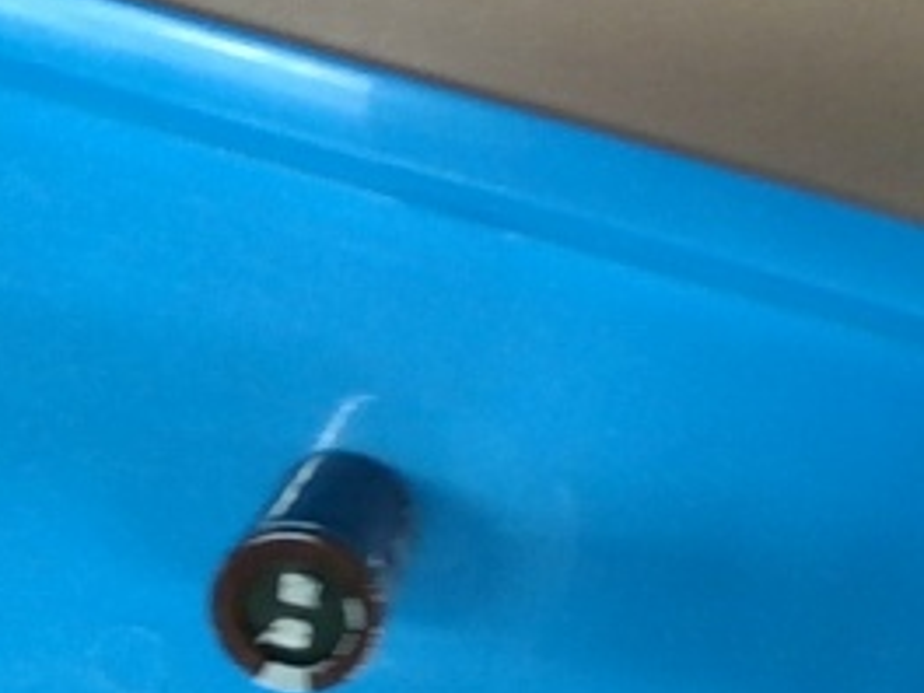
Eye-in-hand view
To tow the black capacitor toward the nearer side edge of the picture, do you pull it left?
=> Yes.
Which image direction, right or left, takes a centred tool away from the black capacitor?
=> Right.
